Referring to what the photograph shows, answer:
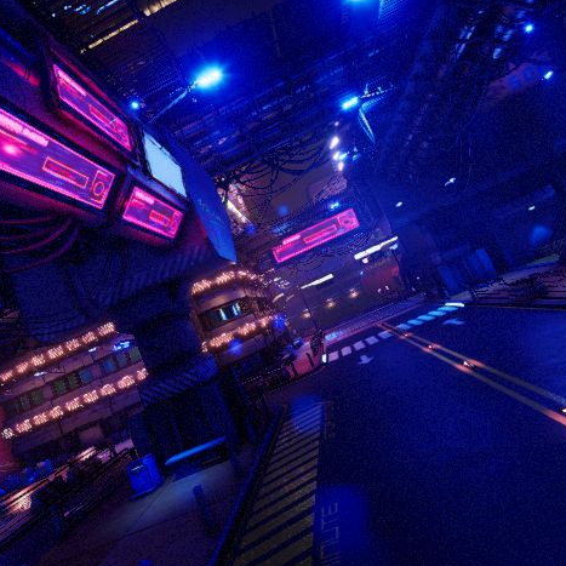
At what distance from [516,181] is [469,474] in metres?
35.2

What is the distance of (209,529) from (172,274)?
9.84 metres

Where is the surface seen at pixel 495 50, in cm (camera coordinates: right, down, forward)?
(870, -963, 1614)

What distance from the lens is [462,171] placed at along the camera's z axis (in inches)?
1386

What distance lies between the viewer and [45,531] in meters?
16.0

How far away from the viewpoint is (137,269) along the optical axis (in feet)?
51.9

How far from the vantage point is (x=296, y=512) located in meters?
9.06

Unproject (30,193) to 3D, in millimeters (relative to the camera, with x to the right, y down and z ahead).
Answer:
(-5258, -1876, 7731)

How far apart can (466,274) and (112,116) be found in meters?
31.3

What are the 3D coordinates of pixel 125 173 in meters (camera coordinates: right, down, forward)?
(-4.41, -3.05, 10.47)

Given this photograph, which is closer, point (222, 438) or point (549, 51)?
point (222, 438)

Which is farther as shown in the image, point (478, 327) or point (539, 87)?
point (539, 87)

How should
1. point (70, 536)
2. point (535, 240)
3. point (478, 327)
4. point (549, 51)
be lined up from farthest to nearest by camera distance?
point (549, 51)
point (535, 240)
point (478, 327)
point (70, 536)

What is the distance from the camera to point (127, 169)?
1064cm

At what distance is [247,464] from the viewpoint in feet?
42.7

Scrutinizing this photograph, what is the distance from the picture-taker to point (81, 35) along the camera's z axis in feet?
30.8

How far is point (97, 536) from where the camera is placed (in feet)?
40.2

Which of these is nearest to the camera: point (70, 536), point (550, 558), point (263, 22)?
point (550, 558)

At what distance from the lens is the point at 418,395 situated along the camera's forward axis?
525 inches

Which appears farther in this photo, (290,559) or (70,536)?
(70,536)

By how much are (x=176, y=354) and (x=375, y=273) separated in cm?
6419

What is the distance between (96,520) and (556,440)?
14477mm

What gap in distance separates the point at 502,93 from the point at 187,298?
35.3m
